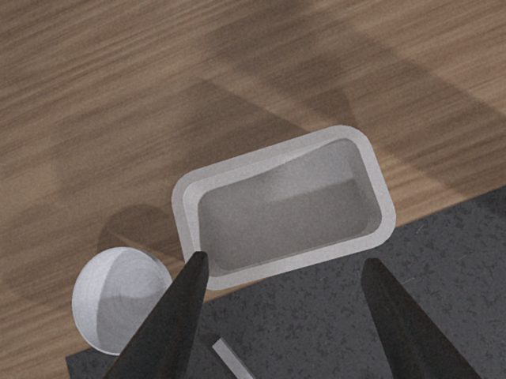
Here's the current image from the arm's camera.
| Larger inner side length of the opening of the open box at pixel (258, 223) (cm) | 13.3 |
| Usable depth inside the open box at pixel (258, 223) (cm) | 4.5 |
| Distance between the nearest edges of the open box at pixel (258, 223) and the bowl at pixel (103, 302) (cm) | 2.5 |
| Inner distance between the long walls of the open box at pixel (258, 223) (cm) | 7.2 |
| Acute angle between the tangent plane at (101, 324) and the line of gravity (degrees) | 27 |
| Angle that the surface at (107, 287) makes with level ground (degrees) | 45 |
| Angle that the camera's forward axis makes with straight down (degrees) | 12 |
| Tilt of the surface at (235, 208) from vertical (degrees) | 90 |
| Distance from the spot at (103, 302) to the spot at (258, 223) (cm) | 15.3 |
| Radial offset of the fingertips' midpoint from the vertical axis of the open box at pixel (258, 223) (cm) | 3.5 |
